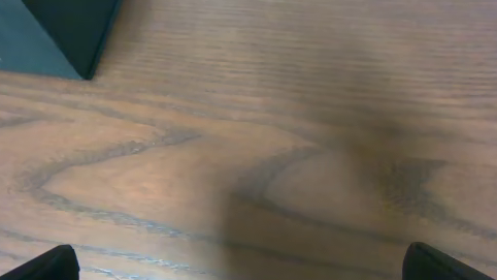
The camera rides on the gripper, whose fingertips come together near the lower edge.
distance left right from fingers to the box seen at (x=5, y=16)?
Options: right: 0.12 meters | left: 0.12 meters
left: 0.12 meters

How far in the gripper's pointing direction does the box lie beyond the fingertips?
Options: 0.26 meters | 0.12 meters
0.12 meters

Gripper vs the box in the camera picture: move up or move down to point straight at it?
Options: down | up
up

